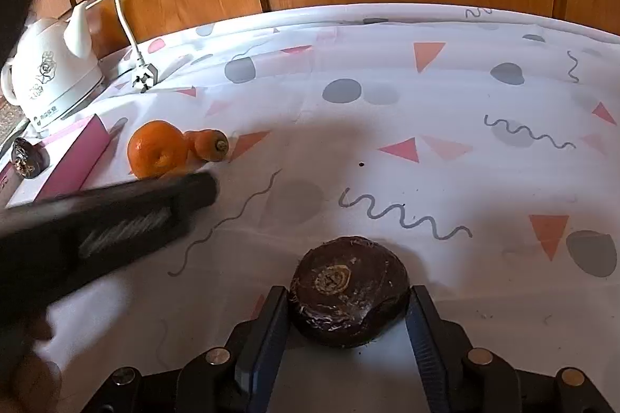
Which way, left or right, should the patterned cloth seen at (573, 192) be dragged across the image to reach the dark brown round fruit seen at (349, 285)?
Left.
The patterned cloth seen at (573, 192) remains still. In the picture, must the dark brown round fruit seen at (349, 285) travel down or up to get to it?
Up.
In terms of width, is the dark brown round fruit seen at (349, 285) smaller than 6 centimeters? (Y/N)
Y.
